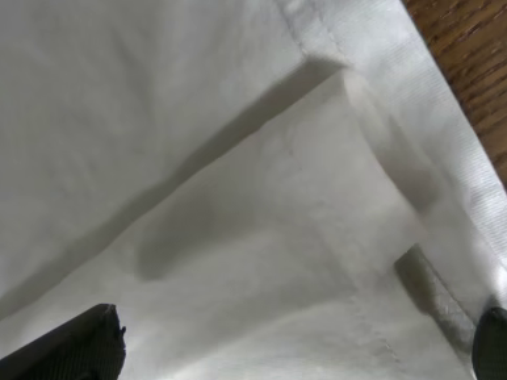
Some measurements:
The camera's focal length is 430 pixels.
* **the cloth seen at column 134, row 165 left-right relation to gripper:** left
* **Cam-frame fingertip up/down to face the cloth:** up
